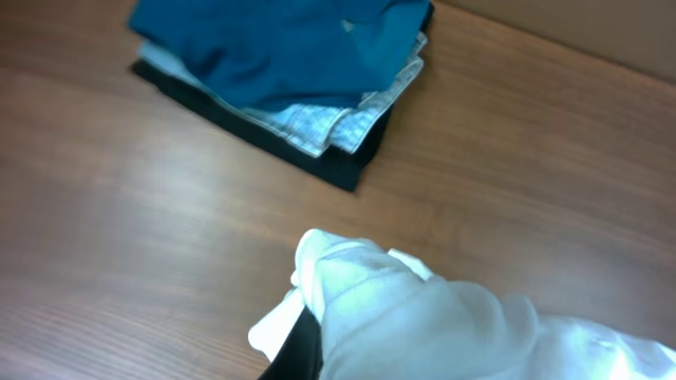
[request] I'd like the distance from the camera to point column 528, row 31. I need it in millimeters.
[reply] 477
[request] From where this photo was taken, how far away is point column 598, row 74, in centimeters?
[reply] 48.2
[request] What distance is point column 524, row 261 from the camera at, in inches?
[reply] 16.8
